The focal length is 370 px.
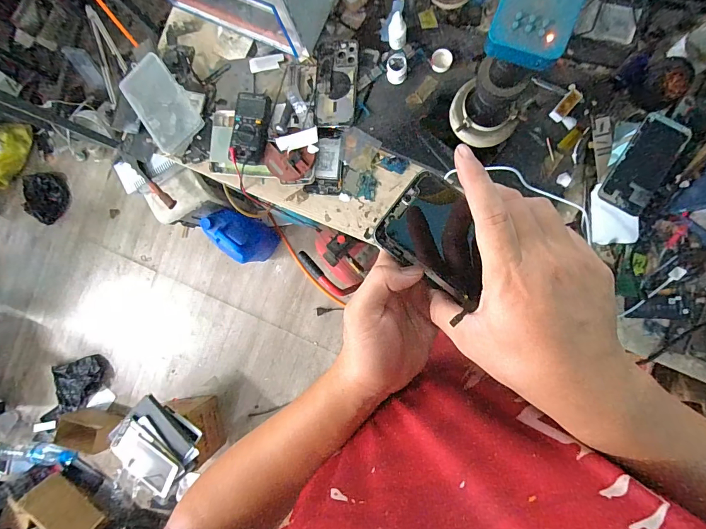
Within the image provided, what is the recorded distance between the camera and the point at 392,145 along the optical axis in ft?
2.20

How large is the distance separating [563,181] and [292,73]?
0.52 meters

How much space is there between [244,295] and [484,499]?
1.39 metres

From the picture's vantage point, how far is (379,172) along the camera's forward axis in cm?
69.0

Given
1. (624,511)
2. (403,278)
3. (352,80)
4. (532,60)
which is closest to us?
(624,511)

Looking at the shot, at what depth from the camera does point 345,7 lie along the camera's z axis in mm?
685

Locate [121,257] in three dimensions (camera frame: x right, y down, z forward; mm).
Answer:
(-984, -28, 1570)

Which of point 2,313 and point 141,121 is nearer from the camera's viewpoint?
point 141,121

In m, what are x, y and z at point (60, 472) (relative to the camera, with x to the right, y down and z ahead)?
(-1.191, 0.848, 1.499)

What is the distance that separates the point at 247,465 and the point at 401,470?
0.16m

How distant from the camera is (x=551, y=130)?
62.4 cm

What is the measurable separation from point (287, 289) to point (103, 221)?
846mm

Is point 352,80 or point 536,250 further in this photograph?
point 352,80

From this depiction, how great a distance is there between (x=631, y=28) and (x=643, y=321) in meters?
0.49

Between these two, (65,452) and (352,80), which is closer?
(352,80)

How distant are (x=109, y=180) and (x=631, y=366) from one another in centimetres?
179.0

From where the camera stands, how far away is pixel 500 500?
211mm

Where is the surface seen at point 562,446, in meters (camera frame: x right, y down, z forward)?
(0.137, 0.119, 0.241)

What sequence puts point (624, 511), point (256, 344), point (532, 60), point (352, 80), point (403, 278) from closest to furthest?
point (624, 511) → point (403, 278) → point (532, 60) → point (352, 80) → point (256, 344)

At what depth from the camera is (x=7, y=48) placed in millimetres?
1437

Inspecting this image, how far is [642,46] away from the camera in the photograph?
0.61m

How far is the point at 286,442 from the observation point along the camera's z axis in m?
0.33

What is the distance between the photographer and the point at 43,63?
153.1 centimetres
